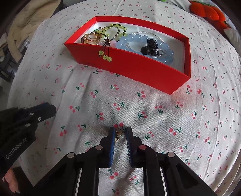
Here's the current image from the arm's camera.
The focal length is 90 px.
> Find the distance between pixel column 141, row 148 and the camera. A rough figure will do.
around 7cm
> Please tell me the depth of the cherry-print cloth @ column 165, row 120 as seen from the camera. A rough figure will do.
around 12cm
> Which is more close to camera, pixel column 69, row 156 or pixel column 154, row 134?
pixel column 69, row 156
> Under 5cm from the camera, the small gold earring @ column 117, row 136?
no
> Camera-to-pixel column 139, row 28 range? A rough figure will do.
around 12cm
> Are the camera and pixel column 152, row 92 separated by more than 8cm?
yes
> Measure how far pixel column 139, row 28 and the small gold earring @ column 117, row 136 are from each other. A rough figure will do.
around 18cm
> Tell me if pixel column 105, row 177 is nearer to the camera than 7cm.
no
